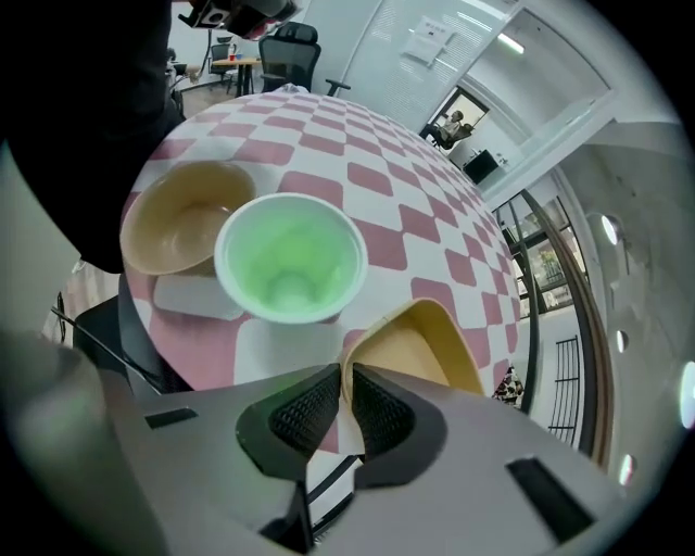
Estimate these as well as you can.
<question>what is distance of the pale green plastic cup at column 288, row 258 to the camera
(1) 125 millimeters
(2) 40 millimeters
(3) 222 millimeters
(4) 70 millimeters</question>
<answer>(1) 125 millimeters</answer>
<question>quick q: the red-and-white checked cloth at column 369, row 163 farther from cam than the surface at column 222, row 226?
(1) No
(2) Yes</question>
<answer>(2) Yes</answer>
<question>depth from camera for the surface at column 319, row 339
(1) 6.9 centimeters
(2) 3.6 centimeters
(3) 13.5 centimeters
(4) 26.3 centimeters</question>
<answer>(3) 13.5 centimeters</answer>
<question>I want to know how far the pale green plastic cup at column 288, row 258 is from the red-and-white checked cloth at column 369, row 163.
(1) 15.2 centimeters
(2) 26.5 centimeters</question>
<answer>(2) 26.5 centimeters</answer>
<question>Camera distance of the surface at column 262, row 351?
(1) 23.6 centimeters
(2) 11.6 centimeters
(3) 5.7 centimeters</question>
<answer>(2) 11.6 centimeters</answer>
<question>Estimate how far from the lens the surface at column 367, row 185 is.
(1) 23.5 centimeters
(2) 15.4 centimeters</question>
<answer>(1) 23.5 centimeters</answer>
